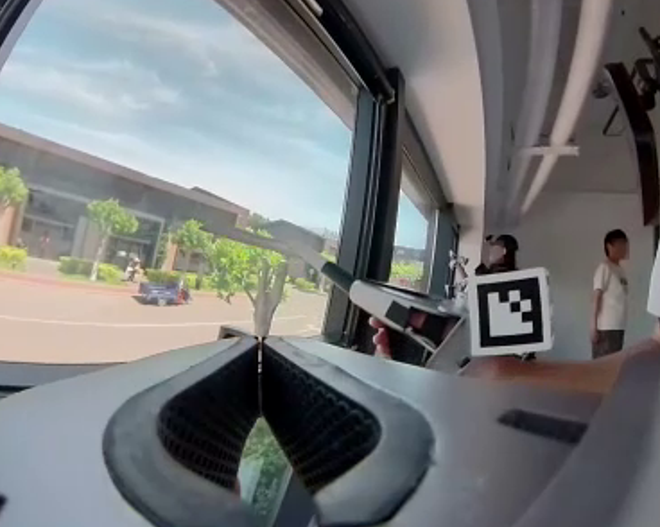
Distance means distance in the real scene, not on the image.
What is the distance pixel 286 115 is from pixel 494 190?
255.6 centimetres

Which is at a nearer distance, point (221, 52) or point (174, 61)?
point (174, 61)

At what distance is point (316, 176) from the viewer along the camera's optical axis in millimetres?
653

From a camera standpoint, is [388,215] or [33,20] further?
[388,215]

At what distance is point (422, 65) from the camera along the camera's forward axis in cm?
73.8

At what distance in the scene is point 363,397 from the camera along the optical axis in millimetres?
77

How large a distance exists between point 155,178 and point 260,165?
0.725ft

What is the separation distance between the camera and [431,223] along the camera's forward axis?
2.017 meters

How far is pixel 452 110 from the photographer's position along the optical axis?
96.1 cm

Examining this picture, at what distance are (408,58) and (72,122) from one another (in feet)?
2.969

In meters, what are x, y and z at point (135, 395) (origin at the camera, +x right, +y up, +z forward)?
(-0.050, -0.039, 0.060)

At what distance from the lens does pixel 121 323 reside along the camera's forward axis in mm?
315

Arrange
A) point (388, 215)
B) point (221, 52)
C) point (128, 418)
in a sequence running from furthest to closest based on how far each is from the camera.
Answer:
point (388, 215)
point (221, 52)
point (128, 418)

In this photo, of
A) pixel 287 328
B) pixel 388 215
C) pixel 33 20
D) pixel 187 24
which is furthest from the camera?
pixel 388 215

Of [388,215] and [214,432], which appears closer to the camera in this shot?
[214,432]

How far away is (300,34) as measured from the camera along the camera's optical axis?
0.510 metres

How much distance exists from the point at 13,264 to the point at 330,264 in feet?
1.270

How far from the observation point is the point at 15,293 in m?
0.186

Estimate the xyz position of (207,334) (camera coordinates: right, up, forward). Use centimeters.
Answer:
(-21.0, -13.3, 45.1)

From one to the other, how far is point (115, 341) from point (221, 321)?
19.3cm

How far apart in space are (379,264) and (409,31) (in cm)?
66.2

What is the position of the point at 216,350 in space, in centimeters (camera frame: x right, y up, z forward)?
(-4.1, -3.4, 9.6)

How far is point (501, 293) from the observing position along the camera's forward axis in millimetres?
217
